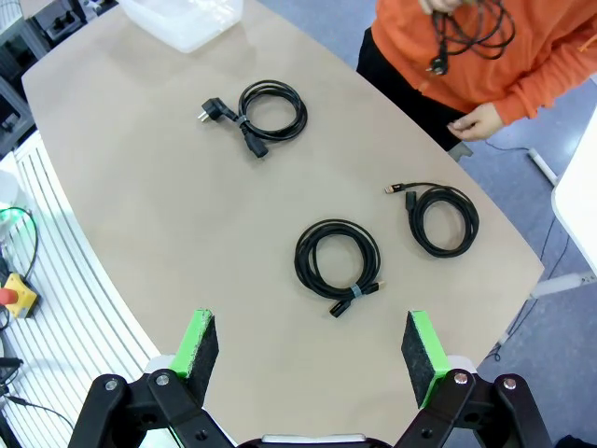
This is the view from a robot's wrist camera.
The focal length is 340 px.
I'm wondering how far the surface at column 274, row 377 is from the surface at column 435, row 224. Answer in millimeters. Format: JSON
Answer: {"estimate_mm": 359}
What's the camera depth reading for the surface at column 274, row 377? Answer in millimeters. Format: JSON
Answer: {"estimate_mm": 465}
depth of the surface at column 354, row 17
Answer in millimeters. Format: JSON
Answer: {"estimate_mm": 1910}
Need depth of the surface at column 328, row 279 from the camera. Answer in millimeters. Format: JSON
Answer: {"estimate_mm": 510}
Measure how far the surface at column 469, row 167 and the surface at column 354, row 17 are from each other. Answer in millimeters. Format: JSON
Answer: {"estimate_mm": 1255}
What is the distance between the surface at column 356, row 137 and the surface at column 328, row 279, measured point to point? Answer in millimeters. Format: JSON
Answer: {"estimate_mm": 258}
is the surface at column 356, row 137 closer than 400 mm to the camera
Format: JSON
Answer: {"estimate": false}
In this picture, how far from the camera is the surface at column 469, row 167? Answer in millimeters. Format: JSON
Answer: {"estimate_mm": 1592}
